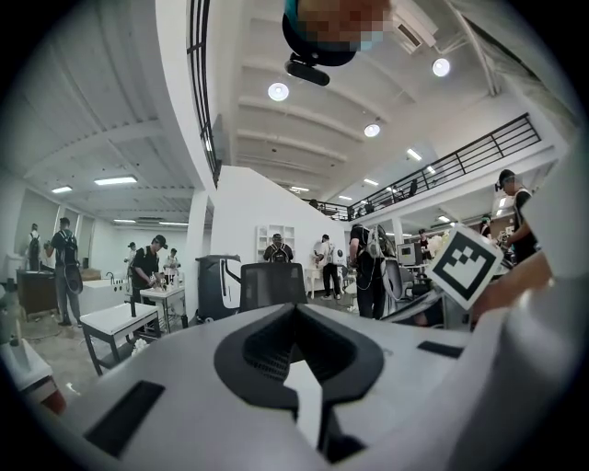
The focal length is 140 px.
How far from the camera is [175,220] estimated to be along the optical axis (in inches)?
168.69

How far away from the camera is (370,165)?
6095 mm

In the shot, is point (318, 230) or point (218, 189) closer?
point (218, 189)

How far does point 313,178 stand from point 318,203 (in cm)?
259.2

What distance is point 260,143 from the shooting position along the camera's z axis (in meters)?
5.817

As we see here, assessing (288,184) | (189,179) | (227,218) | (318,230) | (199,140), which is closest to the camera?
(199,140)

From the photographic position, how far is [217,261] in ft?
6.563

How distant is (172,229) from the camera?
4.713m

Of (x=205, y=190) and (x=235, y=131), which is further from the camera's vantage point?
(x=235, y=131)

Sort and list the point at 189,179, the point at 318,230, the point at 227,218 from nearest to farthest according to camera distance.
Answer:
the point at 189,179
the point at 227,218
the point at 318,230

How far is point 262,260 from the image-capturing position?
11.285ft

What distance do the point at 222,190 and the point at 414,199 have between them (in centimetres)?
620.1

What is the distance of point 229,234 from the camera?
338.2 centimetres

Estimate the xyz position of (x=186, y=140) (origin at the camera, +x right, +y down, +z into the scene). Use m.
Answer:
(-1.377, -1.218, 1.315)

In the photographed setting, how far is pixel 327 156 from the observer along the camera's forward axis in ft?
22.383

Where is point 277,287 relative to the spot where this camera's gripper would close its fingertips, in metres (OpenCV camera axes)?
(-0.124, 0.327, 0.850)

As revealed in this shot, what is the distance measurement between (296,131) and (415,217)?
643.2cm

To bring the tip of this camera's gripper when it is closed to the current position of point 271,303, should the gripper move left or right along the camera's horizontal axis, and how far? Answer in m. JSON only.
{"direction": "left", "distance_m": 0.156}

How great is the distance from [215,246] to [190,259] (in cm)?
102.4

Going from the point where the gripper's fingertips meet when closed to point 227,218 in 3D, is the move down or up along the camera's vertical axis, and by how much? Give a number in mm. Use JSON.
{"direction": "up", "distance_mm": 482}

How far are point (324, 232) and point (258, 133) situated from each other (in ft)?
17.149

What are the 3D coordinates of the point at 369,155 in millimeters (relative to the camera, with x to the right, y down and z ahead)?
(3814, -3971, 5933)

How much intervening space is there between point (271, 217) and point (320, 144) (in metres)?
5.051

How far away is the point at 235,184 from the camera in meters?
3.682

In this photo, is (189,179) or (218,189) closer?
(189,179)

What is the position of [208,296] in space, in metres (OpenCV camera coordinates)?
(-1.330, 0.972, 1.872)

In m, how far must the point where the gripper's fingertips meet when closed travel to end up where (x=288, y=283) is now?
0.932
